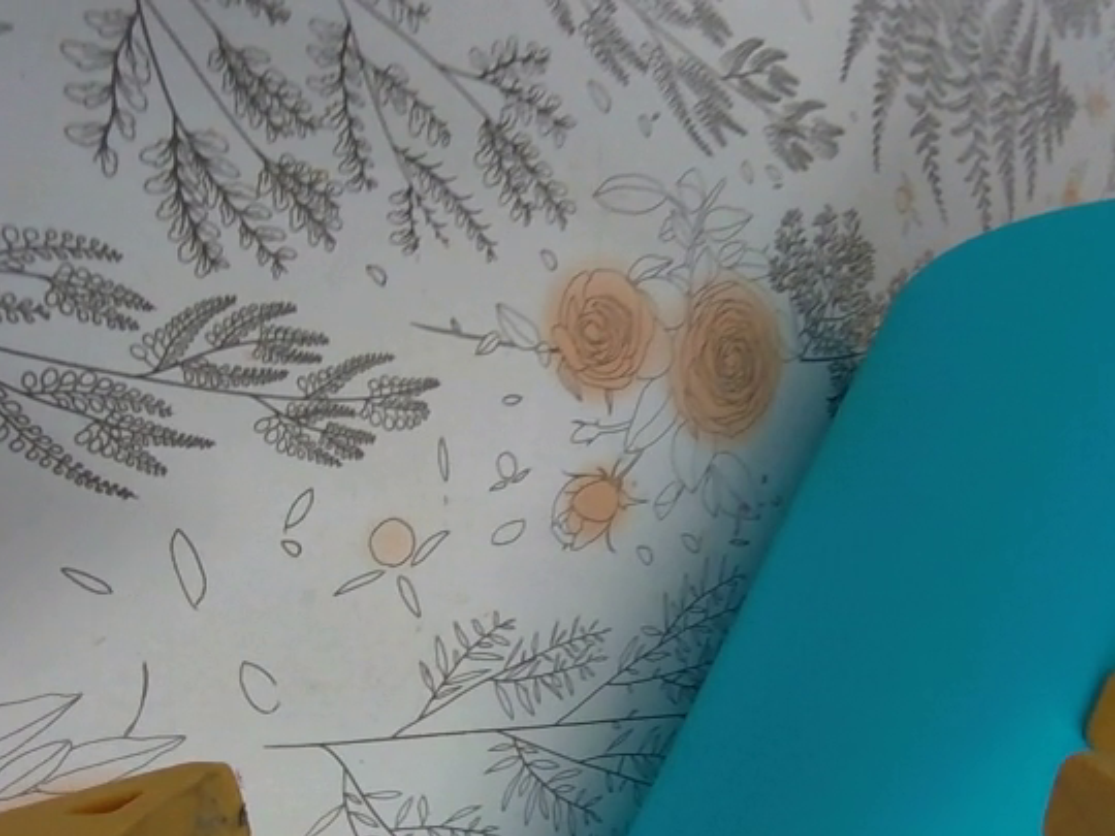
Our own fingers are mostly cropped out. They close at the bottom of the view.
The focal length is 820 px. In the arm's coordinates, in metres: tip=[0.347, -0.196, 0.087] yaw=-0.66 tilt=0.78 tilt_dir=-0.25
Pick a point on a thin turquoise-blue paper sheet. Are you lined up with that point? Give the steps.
Thin turquoise-blue paper sheet: at (1029, 515)
Spot straight below the gripper: (360, 638)
Error right in the image: about 0.101 m
Error up in the image: about 0.019 m
Image right, in the arm's axes = (cos(yaw), sin(yaw)) = (cos(-0.66), sin(-0.66)) = (0.790, -0.613)
Image up, in the arm's axes = (-sin(yaw), cos(yaw)) = (0.613, 0.790)
Move = error right * image right + error up * image up = 0.101 * (0.790, -0.613) + 0.019 * (0.613, 0.790) = (0.091, -0.047) m
Goal = tip + move = (0.347, -0.196) + (0.091, -0.047) = (0.438, -0.243) m
Distance to move = sqrt(0.091^2 + (-0.047)^2) = 0.102 m
Lined up (within 0.02 m)? 0.102 >= 0.02, so no
